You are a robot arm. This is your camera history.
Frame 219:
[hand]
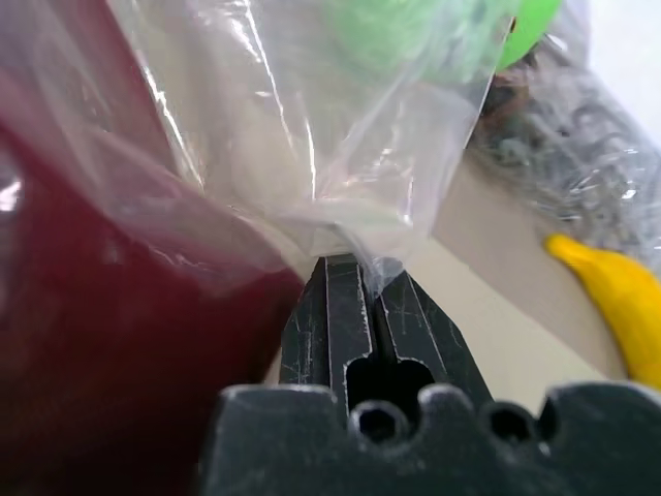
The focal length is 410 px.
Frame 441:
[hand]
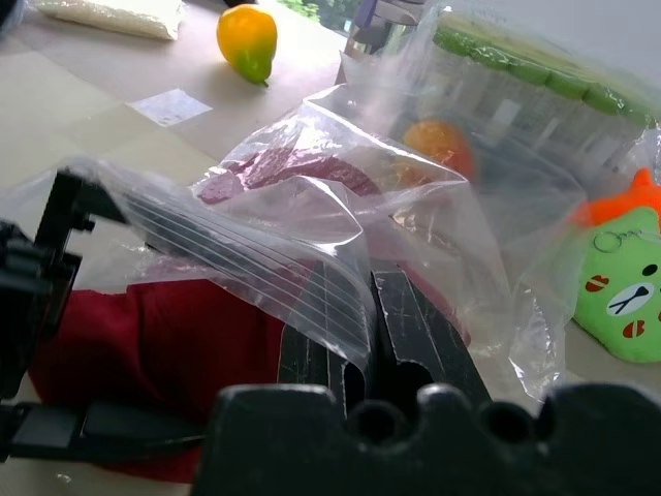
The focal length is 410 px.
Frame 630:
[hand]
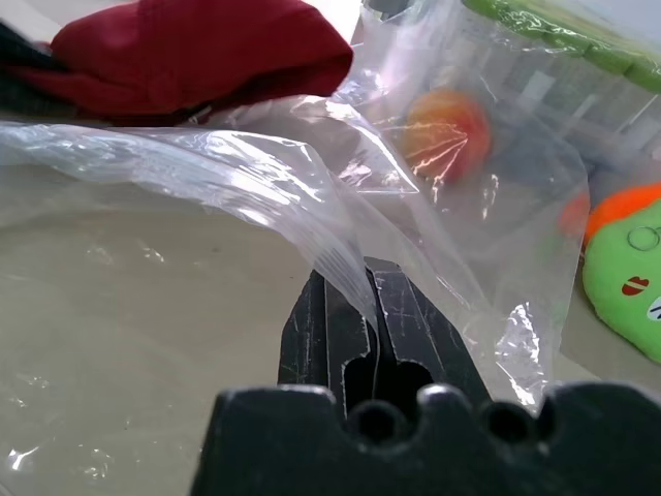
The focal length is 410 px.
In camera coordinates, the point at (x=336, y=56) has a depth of 20 cm.
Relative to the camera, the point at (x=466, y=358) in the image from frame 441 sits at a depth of 7 cm.
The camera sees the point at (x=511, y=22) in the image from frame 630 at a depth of 24 cm.
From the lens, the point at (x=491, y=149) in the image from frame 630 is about 28 cm away.
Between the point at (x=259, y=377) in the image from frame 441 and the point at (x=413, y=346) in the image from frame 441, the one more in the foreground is the point at (x=413, y=346) in the image from frame 441.
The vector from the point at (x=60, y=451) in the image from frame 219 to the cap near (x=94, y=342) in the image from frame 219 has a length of 2 cm.
